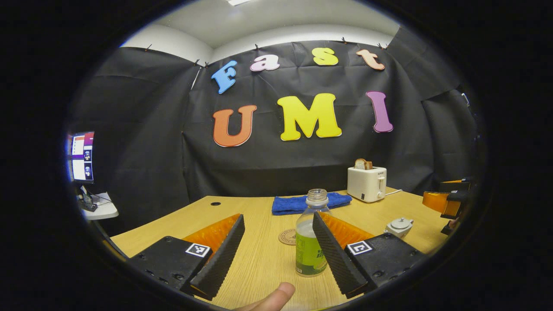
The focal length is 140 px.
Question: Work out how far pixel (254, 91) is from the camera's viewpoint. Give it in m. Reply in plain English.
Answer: In this image, the depth of pixel (254, 91) is roughly 0.798 m.

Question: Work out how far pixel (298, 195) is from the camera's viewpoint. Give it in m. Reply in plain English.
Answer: In this image, the depth of pixel (298, 195) is roughly 0.694 m.

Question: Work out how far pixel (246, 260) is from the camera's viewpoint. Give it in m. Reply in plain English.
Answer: In this image, the depth of pixel (246, 260) is roughly 0.210 m.

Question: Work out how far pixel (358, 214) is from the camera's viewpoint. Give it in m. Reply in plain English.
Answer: In this image, the depth of pixel (358, 214) is roughly 0.374 m.

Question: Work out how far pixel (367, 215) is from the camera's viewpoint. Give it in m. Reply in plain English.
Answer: In this image, the depth of pixel (367, 215) is roughly 0.350 m.

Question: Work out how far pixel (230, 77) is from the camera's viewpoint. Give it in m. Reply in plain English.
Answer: In this image, the depth of pixel (230, 77) is roughly 0.853 m.

